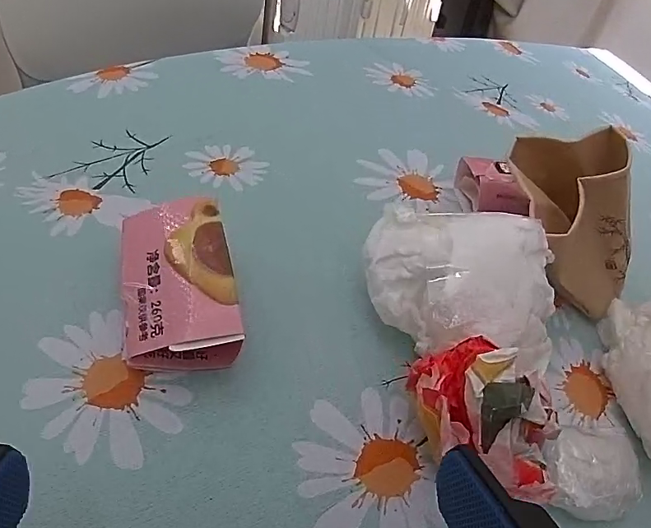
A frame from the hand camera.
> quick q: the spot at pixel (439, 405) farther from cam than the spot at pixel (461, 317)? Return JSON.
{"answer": false}
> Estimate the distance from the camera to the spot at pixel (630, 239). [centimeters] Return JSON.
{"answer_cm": 21.1}
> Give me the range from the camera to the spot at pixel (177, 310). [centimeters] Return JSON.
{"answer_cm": 16.3}
